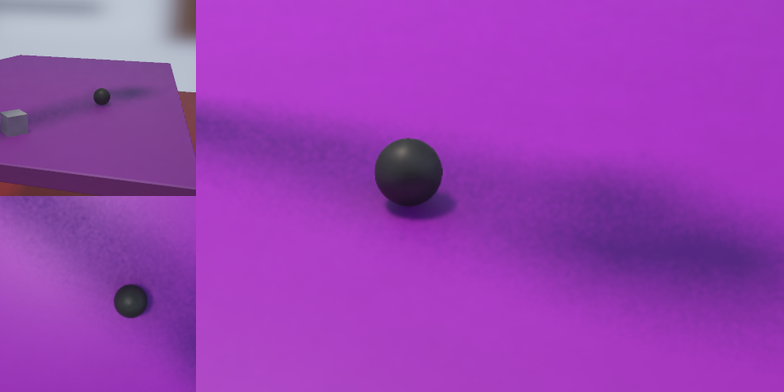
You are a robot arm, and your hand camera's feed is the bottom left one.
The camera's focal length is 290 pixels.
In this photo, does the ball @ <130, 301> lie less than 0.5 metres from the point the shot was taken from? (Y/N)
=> Y
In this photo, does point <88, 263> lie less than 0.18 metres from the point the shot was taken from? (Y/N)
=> N
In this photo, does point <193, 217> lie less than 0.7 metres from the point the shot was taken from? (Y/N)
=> Y
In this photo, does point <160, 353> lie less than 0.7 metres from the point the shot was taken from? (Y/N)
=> Y
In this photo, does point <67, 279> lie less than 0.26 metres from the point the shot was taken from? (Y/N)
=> N
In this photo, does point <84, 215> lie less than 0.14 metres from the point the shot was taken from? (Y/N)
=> N
